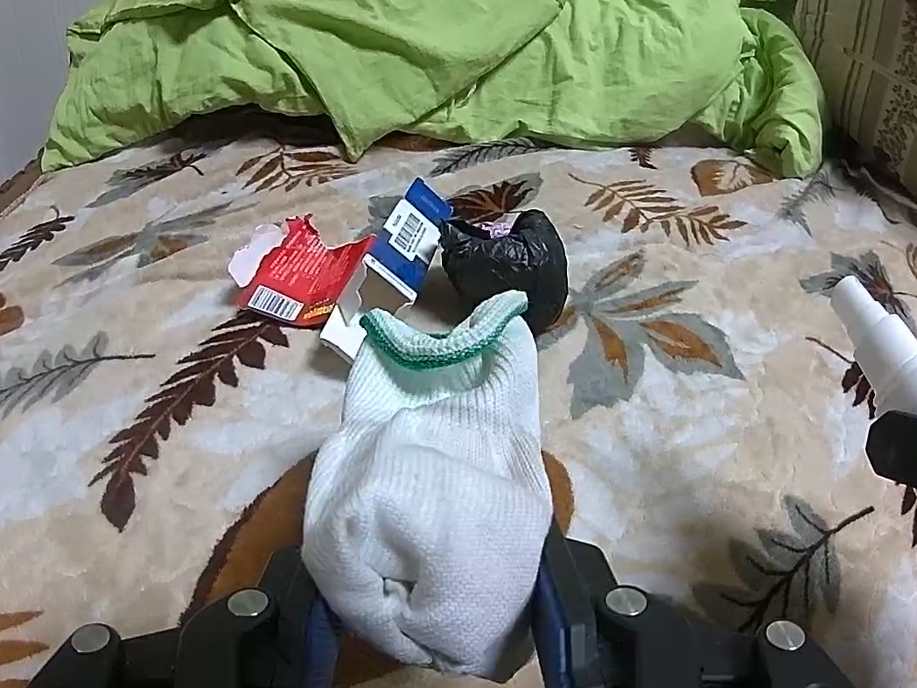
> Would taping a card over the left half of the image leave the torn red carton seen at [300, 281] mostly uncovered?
no
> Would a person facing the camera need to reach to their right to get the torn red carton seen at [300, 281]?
yes
